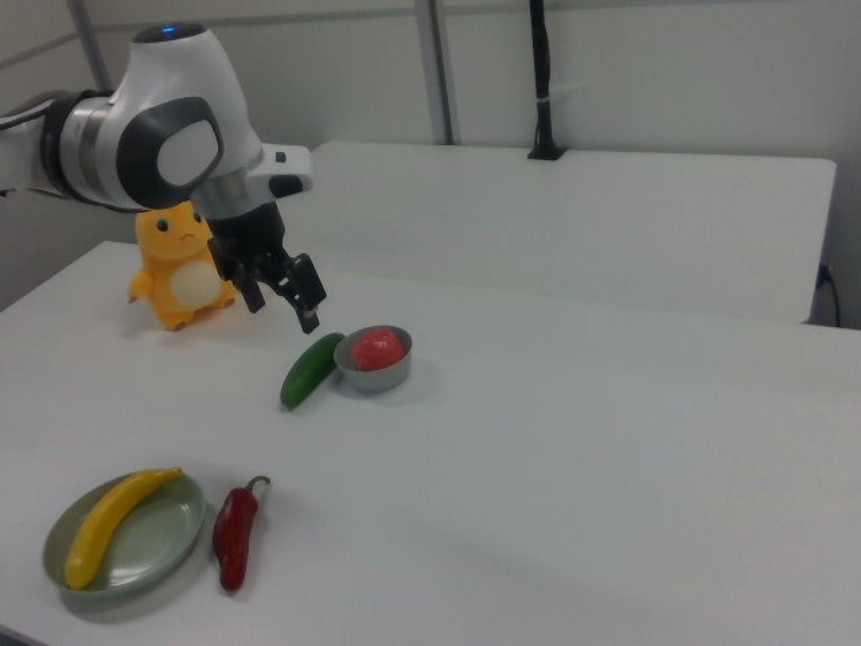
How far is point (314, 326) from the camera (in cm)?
92.6
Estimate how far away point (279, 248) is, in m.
0.88
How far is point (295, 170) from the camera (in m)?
0.82
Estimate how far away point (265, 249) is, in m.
0.86
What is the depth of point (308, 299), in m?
0.88
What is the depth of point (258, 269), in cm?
88.8
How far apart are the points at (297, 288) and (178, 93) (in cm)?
24.0
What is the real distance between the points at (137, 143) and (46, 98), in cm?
14.0
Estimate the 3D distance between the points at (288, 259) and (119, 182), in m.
0.22
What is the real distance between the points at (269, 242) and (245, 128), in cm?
12.4
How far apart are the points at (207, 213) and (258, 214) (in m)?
0.05
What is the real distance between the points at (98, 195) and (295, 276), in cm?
21.3
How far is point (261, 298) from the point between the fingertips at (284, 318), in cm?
4.5
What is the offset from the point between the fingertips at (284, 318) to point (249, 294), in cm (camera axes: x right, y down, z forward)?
-4.2, -2.9, 0.4
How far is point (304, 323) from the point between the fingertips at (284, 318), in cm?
5.3
